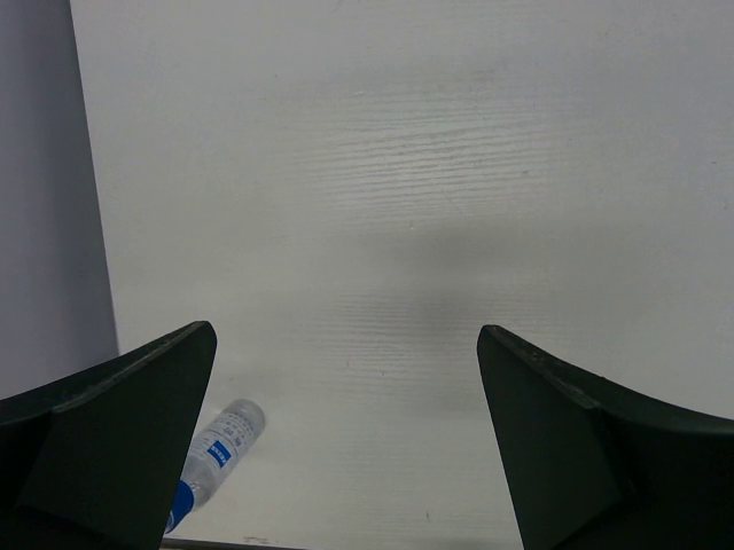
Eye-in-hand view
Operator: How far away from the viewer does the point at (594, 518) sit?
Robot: 7.7 cm.
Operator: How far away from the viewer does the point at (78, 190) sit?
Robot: 32.7 cm.
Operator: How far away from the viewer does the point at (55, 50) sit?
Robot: 31.3 cm.
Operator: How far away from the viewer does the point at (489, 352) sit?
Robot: 13.9 cm.
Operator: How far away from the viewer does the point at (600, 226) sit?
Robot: 26.5 cm.
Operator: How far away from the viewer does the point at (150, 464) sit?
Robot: 10.7 cm.
